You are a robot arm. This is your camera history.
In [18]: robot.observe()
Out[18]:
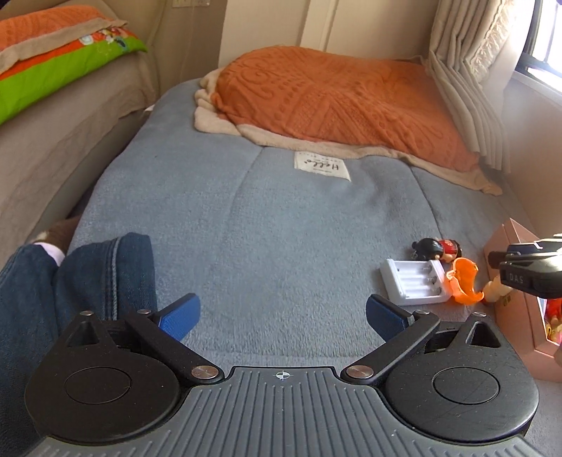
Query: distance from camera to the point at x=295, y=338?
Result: roughly 0.192 m
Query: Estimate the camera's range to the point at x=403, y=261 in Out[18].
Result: roughly 0.275 m
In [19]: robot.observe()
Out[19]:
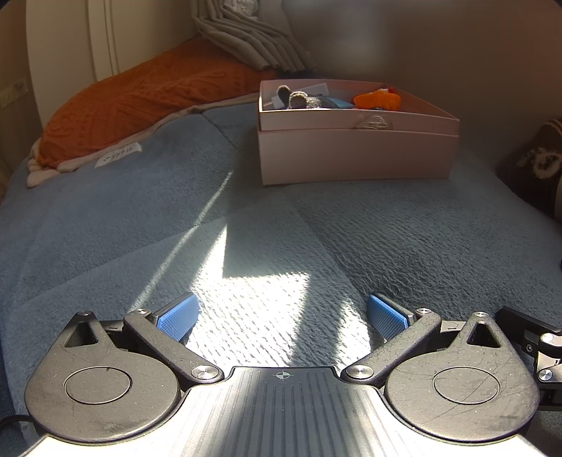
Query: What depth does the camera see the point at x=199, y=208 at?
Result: roughly 0.222 m
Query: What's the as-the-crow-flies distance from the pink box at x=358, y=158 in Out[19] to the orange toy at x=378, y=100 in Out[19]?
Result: roughly 0.105 m
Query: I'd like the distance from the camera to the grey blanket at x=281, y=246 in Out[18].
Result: roughly 0.256 m
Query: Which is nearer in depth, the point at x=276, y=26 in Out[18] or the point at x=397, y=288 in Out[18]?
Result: the point at x=397, y=288 in Out[18]
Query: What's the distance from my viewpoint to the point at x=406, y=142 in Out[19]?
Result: roughly 0.209 m
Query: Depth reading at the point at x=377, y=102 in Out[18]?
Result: roughly 0.467 m
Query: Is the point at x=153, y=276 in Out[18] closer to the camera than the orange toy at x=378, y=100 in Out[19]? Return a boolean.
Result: true
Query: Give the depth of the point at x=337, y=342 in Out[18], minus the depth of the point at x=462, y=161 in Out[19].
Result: -0.072 m
